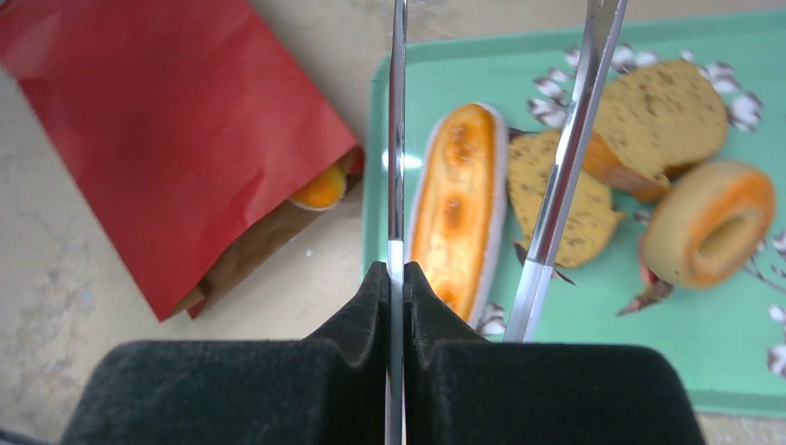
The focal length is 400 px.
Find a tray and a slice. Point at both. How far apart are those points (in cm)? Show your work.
Tray: pixel (716, 328), depth: about 29.9 cm
Slice: pixel (457, 222), depth: about 30.8 cm
Offset across the image: about 21.2 cm
Depth offset = 30.8 - 29.9 = 0.9 cm
Straight-line distance = sqrt(offset across the image^2 + depth offset^2) = sqrt(21.2^2 + 0.9^2) = 21.2 cm
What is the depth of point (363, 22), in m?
0.408
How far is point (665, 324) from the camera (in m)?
0.307
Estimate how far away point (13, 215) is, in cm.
46.5
